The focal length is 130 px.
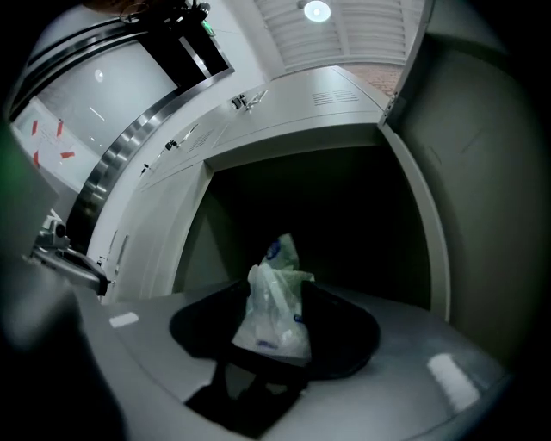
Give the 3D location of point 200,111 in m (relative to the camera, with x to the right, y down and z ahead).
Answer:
(-0.596, -0.848, 0.767)

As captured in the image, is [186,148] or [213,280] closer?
[213,280]

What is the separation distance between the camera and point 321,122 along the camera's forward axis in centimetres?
12.4

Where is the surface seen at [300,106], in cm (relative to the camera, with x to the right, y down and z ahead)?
(3.7, -17.3, 16.2)

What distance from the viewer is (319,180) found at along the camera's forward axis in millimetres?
191

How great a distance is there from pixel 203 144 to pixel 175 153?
0.18 metres

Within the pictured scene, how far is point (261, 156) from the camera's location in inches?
6.52

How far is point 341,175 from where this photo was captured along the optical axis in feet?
0.56

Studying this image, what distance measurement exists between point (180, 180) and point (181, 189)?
0.04 m

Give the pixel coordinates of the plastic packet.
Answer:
(275, 310)

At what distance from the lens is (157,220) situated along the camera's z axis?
169 mm

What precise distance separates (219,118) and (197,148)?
142 mm

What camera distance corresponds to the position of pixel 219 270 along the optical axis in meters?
0.23

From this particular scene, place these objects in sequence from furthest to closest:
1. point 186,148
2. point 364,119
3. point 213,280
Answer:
point 186,148
point 213,280
point 364,119

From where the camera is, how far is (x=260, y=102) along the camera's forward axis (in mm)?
238

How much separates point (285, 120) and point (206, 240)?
0.22m

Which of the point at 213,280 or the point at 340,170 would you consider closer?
the point at 340,170

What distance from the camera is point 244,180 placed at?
0.22 metres
